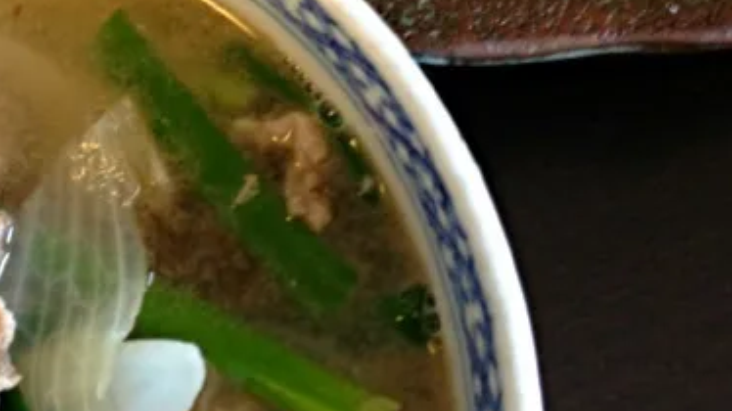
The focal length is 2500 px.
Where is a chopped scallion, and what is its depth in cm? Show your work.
Location: (224, 171)
Opposite edges: (102, 30), (337, 308)
Apparent size = sqrt((337 - 102)^2 + (308 - 30)^2) = 364 px
True size: about 5.3 cm
Distance = focal length * true size / apparent size = 2500 * 5.3 / 364 = 36.4 cm
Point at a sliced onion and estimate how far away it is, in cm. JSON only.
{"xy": [81, 312], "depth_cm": 34.9}
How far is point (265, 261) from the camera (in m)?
0.36
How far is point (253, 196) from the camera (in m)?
0.36
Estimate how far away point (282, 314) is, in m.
0.35
